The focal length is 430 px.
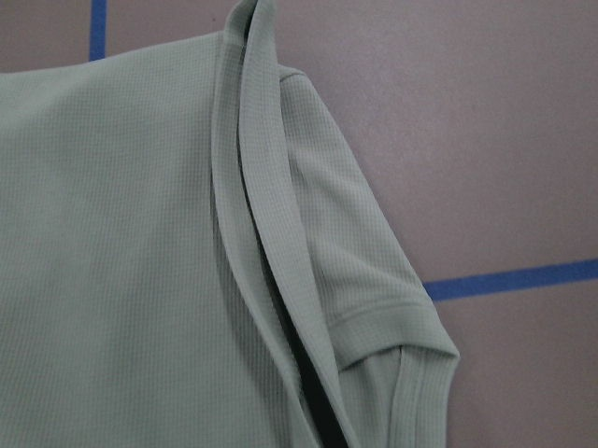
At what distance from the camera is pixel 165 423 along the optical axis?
18.7 centimetres

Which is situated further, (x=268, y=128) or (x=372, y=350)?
(x=268, y=128)

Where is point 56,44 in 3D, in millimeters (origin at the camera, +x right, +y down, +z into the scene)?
(-144, -105, 254)

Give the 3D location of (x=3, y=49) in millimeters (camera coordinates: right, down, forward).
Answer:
(-175, -102, 253)

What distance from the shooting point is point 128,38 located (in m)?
0.255

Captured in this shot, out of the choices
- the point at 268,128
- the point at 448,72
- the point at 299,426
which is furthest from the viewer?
the point at 448,72

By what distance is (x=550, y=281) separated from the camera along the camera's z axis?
0.210 metres

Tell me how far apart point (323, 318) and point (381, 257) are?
1.65 inches

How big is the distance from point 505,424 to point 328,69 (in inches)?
7.90

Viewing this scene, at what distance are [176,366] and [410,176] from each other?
0.486 ft

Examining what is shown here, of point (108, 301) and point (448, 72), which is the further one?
point (448, 72)

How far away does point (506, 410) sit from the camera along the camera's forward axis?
19.2 cm

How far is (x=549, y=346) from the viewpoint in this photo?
0.656 ft

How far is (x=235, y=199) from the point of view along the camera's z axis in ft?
0.715

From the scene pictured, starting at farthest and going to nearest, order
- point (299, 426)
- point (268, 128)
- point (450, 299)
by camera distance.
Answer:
point (268, 128)
point (450, 299)
point (299, 426)

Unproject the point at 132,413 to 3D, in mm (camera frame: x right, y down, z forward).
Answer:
(-73, 83, 188)

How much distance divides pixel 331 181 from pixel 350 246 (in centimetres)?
3.7

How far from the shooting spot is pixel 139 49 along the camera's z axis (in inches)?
9.74

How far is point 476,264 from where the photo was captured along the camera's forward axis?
212mm

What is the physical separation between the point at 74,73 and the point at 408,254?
21.0 centimetres

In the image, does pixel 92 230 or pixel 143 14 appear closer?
pixel 92 230

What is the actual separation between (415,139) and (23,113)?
215 millimetres

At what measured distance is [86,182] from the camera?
0.222m
